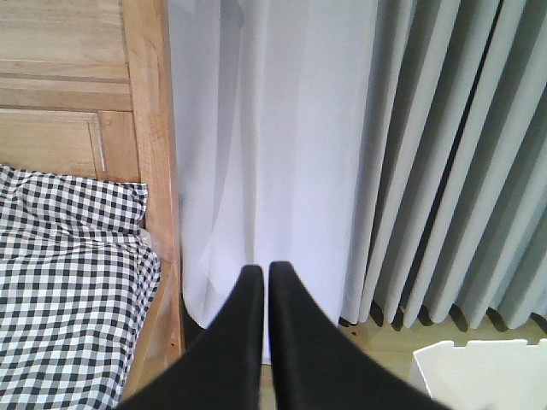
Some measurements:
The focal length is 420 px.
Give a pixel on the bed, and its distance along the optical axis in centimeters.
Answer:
[144, 171], 84 centimeters
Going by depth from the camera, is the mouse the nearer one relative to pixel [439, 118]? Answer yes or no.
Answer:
mouse not found
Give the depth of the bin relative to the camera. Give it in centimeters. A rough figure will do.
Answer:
75
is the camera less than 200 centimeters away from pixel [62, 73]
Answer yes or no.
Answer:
yes
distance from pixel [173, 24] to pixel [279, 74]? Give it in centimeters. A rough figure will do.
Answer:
23
